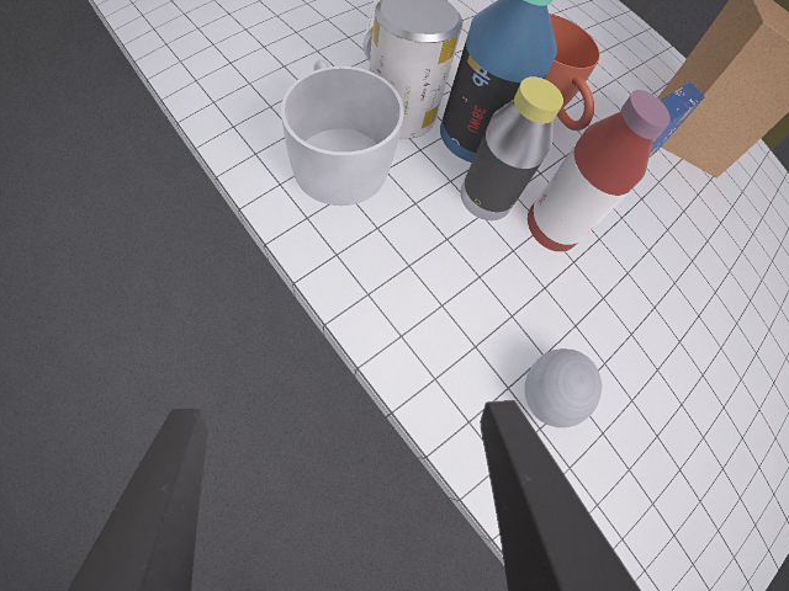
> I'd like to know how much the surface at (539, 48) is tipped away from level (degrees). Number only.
60
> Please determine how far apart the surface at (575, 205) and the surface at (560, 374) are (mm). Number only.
124
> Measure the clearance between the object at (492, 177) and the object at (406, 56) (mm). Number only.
56
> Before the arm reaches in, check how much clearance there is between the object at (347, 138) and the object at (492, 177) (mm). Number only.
60
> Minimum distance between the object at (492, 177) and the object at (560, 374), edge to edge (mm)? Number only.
121
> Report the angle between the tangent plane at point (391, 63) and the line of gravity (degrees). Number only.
0
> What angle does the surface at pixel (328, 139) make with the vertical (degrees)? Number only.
90
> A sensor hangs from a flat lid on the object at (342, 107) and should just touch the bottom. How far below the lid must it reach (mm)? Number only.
72
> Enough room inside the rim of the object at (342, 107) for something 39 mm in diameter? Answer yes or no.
yes
